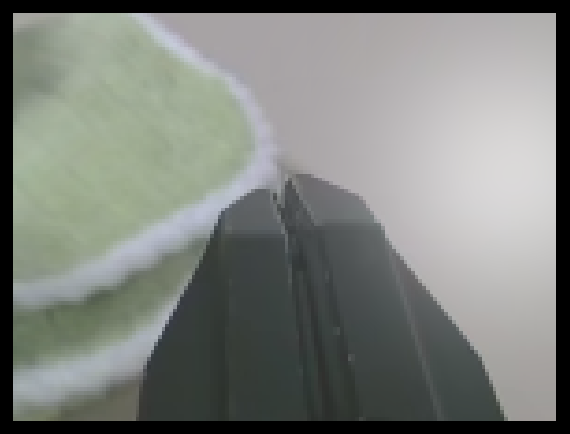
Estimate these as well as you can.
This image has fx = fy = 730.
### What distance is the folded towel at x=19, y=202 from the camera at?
Looks like 7.8 inches.

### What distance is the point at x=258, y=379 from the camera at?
2.4 inches, roughly.

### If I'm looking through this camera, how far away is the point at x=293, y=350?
Roughly 2.5 inches from the viewpoint.

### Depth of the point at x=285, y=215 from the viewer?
Roughly 3.3 inches from the viewpoint.

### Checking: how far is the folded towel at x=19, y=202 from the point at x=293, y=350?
I get 6.0 inches.

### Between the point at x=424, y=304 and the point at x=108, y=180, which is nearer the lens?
Pretty sure it's the point at x=424, y=304.

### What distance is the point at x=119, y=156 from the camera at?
About 8.4 inches.

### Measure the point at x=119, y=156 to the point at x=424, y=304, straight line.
They're about 6.2 inches apart.

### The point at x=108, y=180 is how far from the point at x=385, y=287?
Approximately 5.8 inches.

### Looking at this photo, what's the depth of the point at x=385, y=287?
Roughly 2.8 inches.

